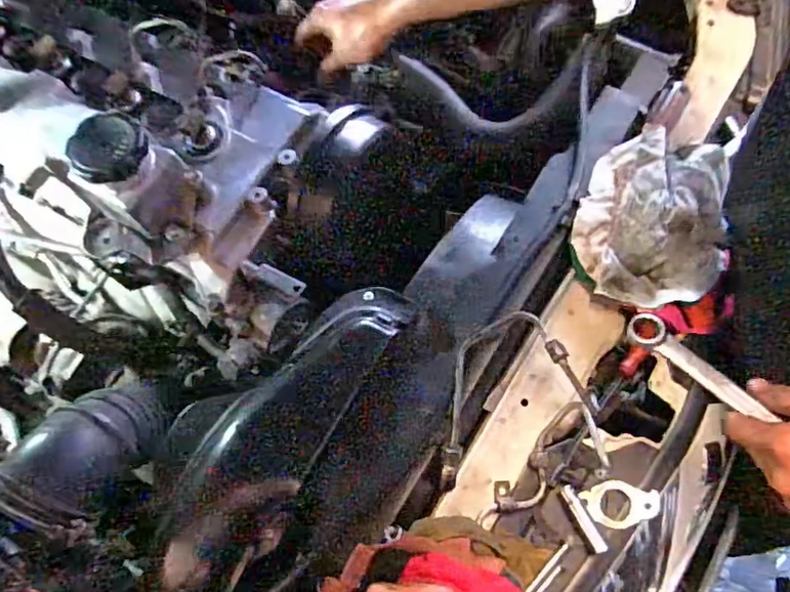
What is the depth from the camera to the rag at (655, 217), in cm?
56.2
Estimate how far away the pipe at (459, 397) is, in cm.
50.2
